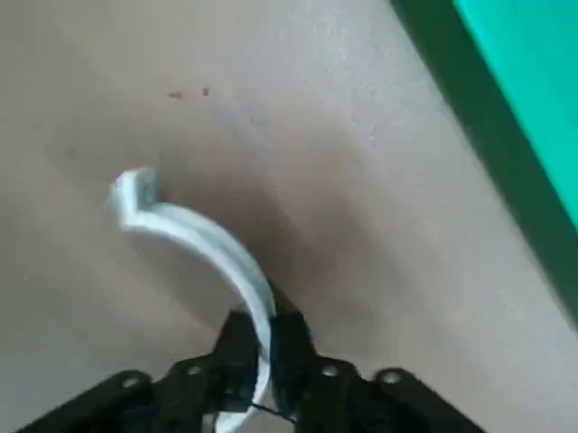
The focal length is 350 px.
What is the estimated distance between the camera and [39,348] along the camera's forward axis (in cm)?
18.0

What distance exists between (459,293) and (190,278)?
4.95 inches

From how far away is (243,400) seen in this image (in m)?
0.111

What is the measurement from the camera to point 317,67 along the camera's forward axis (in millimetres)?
139

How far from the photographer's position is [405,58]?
0.137m

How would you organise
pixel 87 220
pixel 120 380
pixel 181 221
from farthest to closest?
pixel 87 220, pixel 181 221, pixel 120 380

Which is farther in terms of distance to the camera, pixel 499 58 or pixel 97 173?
pixel 97 173

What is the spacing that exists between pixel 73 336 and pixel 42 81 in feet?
0.402

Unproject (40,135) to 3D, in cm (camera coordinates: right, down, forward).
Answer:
(-11.1, -3.7, 15.2)

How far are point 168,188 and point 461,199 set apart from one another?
128 millimetres

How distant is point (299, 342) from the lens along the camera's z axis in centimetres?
11.9

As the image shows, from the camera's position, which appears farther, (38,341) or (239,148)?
(38,341)

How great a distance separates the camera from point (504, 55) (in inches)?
4.41

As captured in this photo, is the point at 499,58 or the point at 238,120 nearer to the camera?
the point at 499,58

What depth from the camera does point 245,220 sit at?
157 mm

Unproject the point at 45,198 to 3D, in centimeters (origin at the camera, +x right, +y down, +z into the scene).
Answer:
(-11.3, -1.0, 15.9)

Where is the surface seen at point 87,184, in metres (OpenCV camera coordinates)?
(-0.092, -0.016, 0.157)

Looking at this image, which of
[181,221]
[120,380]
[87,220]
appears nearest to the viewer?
[120,380]

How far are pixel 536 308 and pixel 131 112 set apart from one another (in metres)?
0.202

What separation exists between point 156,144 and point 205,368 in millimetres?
96

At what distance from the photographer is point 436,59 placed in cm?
13.6

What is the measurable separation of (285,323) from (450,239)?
8.2cm

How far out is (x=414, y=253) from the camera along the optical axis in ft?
0.514
